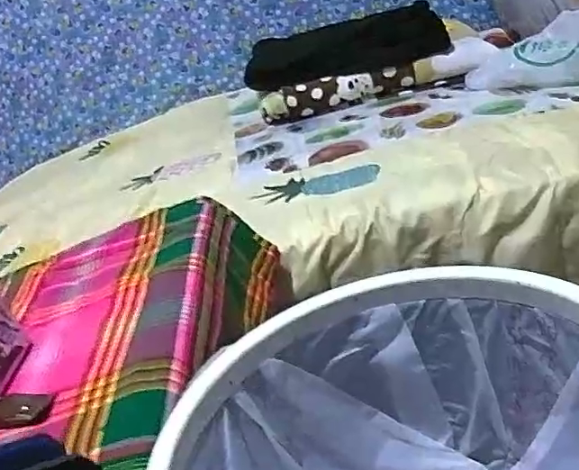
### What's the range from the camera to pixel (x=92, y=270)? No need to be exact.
49 centimetres

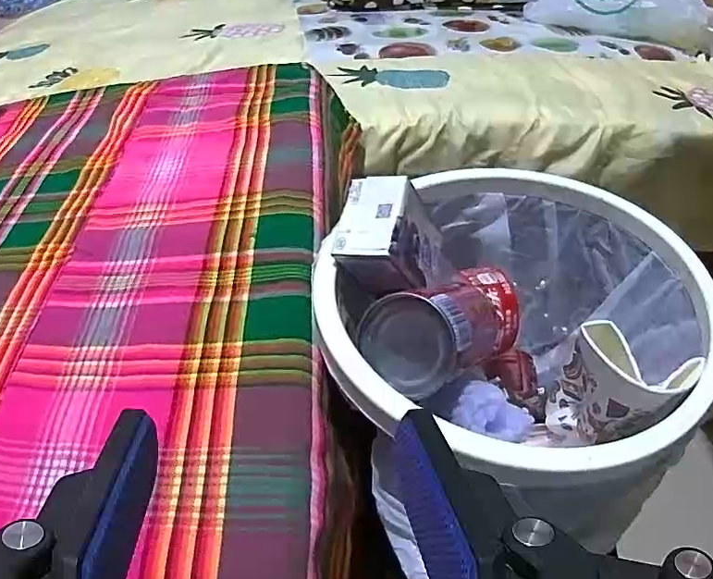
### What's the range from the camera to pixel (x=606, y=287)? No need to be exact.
39 centimetres

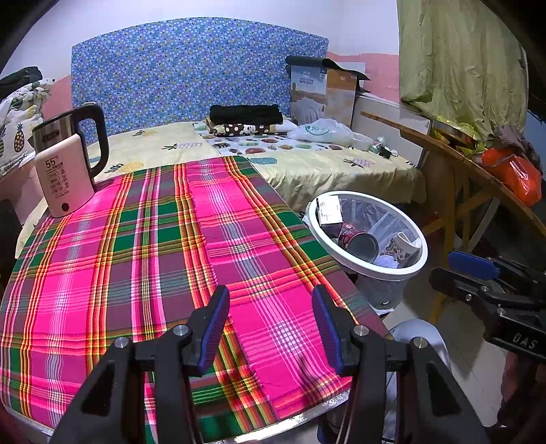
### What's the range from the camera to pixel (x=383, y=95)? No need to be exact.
104 centimetres

